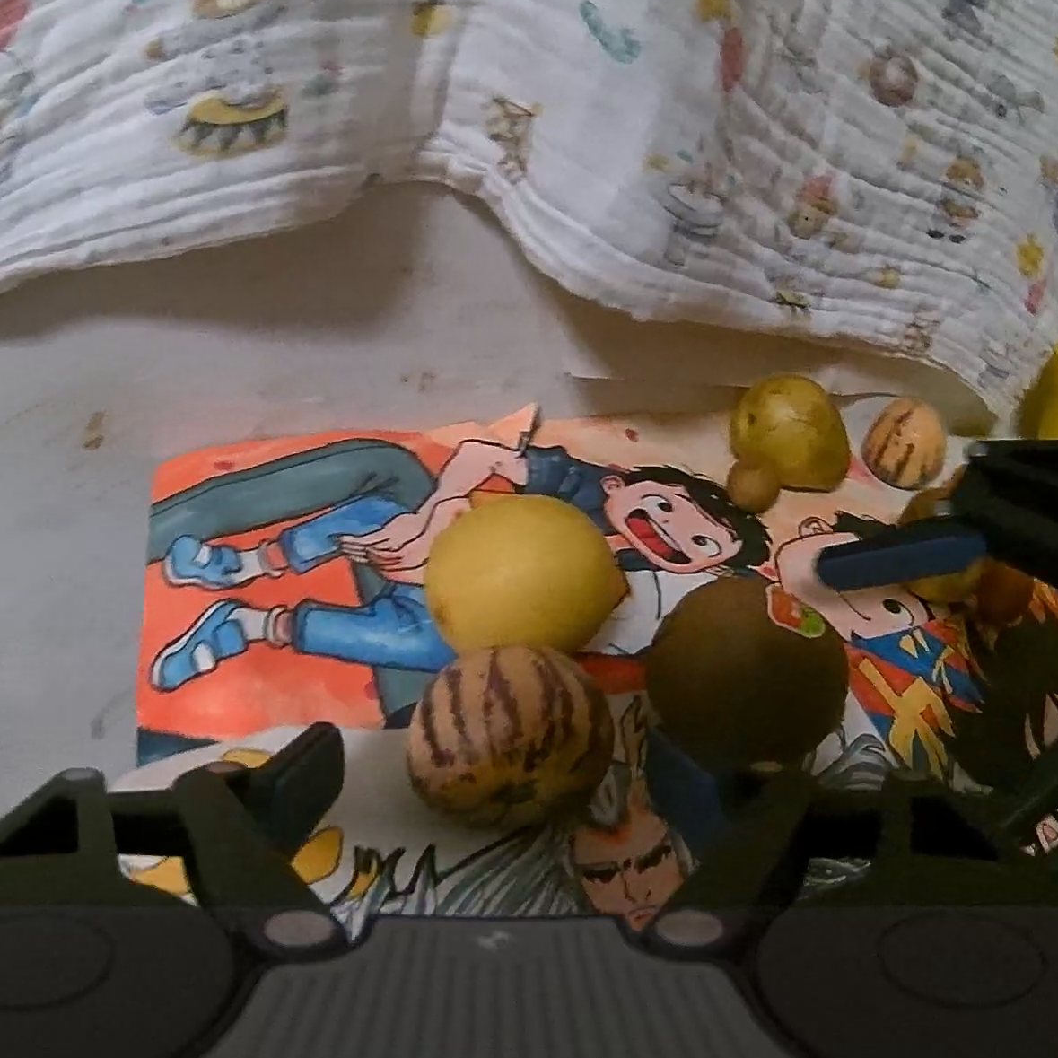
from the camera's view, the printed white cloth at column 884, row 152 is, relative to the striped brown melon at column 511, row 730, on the right.
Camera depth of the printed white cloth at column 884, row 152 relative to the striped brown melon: farther.
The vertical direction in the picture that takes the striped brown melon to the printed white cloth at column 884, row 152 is up.
